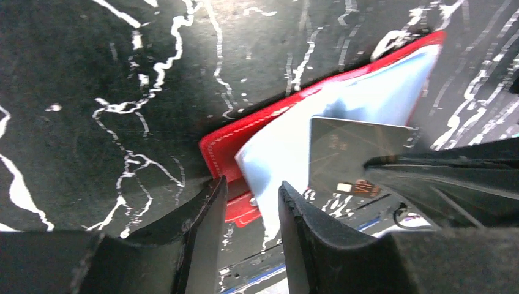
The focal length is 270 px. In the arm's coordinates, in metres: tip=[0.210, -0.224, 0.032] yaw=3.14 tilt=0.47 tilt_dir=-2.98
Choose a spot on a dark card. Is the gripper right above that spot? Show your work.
Dark card: at (348, 142)
Going straight down, the gripper lands at: (245, 172)
Error right in the image ≈ 0.064 m
Error up in the image ≈ 0.006 m
Image right, in the arm's axes = (cos(yaw), sin(yaw)) = (cos(3.14), sin(3.14)) = (-1.000, 0.002)
Image up, in the arm's axes = (-sin(yaw), cos(yaw)) = (-0.002, -1.000)
Move = error right × image right + error up × image up = 0.064 × (-1.000, 0.002) + 0.006 × (-0.002, -1.000) = (-0.064, -0.006) m
New position = tip + move = (0.210, -0.224) + (-0.064, -0.006) = (0.146, -0.230) m
Length of the move = √((-0.064)² + (-0.006)²) = 0.064 m
Lined up (within 0.02 m)? 0.064 ≥ 0.02, so no
